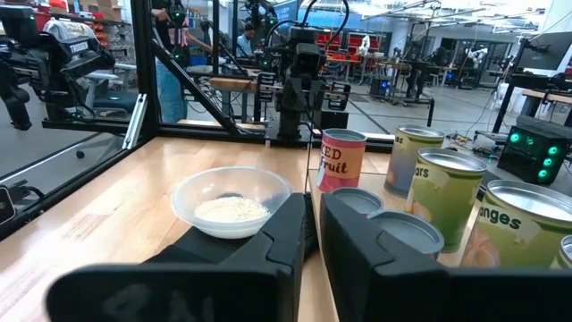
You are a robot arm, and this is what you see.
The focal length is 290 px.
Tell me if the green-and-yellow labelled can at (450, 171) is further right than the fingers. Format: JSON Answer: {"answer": true}
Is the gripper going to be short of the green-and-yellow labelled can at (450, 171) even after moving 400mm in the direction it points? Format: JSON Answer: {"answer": false}
